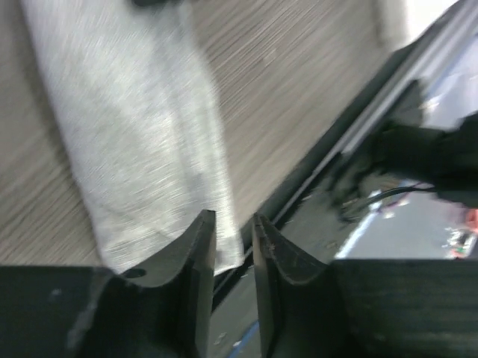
The approach depth from the fingertips to the cloth at (125, 72) is about 7.2 cm.
The cloth at (125, 72) lies to the gripper's left.
